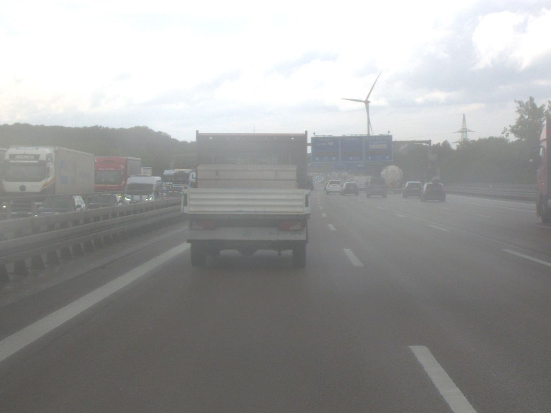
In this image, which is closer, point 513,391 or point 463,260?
point 513,391

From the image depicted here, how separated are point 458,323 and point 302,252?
691 centimetres

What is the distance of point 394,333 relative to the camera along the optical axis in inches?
527

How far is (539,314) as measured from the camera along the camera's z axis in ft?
49.8

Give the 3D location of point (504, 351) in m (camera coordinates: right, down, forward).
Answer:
(1.98, 1.25, 11.89)

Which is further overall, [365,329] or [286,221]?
[286,221]

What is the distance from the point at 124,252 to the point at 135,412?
17.0 metres

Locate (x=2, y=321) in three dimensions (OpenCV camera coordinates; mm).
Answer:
(-2808, 1174, 14257)

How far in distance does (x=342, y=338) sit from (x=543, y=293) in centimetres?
569

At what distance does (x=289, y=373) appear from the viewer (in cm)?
1053

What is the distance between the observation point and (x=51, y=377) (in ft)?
33.8

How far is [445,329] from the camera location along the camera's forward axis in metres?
13.8

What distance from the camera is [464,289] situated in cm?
1829

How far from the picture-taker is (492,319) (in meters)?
14.6

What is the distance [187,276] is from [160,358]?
9684 mm

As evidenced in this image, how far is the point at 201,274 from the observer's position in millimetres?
20902

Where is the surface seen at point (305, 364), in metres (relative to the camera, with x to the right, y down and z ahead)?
(0.24, 1.28, 11.18)

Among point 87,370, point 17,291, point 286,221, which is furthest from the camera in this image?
point 286,221

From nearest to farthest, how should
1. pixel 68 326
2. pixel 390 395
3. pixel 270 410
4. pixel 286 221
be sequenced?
pixel 270 410
pixel 390 395
pixel 68 326
pixel 286 221

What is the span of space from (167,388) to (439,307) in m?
6.71

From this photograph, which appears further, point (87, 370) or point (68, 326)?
point (68, 326)

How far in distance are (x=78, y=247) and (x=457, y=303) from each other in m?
9.98

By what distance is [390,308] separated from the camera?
15690mm
